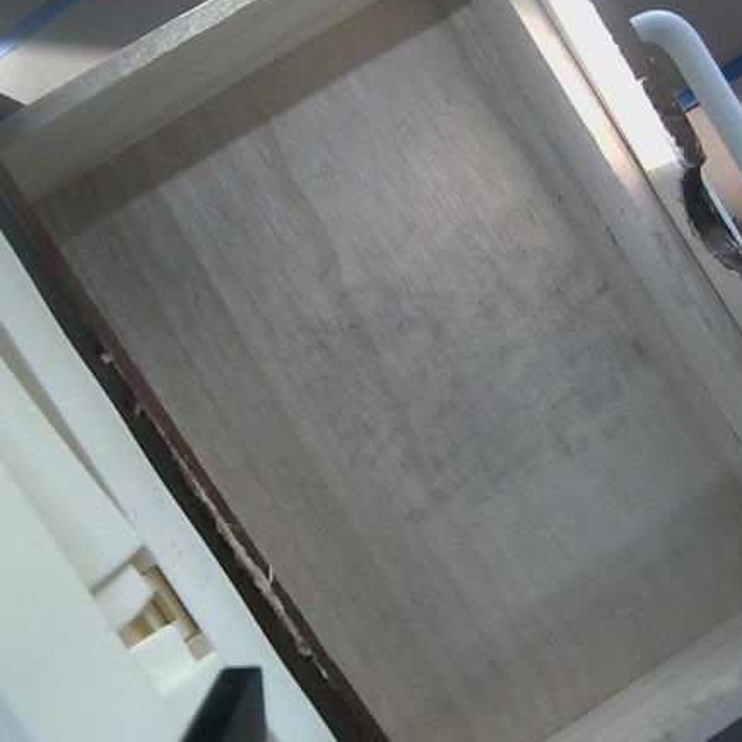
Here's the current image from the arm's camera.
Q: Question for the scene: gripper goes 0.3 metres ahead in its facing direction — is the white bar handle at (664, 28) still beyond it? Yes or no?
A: No.
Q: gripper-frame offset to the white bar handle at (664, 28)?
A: It's 6.9 centimetres to the right, 17.7 centimetres up and 15.3 centimetres forward.
